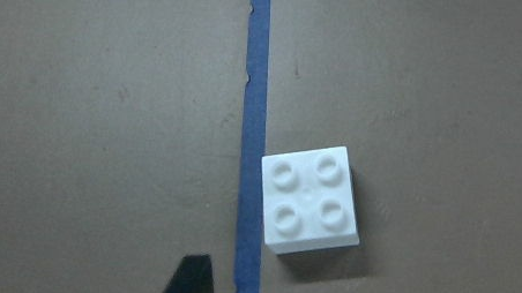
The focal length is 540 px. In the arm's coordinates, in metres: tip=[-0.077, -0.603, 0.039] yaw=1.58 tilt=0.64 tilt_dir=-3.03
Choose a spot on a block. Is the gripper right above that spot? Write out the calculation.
Block: pixel (308, 201)
Spot straight below the gripper: (375, 286)
Error right in the image ≈ -0.022 m
Error up in the image ≈ 0.026 m
Image right, in the arm's axes = (cos(yaw), sin(yaw)) = (cos(1.58), sin(1.58)) = (-0.009, 1.000)
Image up, in the arm's axes = (-sin(yaw), cos(yaw)) = (-1.000, -0.009)
Move = error right × image right + error up × image up = -0.022 × (-0.009, 1.000) + 0.026 × (-1.000, -0.009) = (-0.026, -0.022) m
New position = tip + move = (-0.077, -0.603) + (-0.026, -0.022) = (-0.103, -0.625) m
Distance to move = √((-0.026)² + (-0.022)²) = 0.034 m
Lined up (within 0.02 m)? 0.034 ≥ 0.02, so no
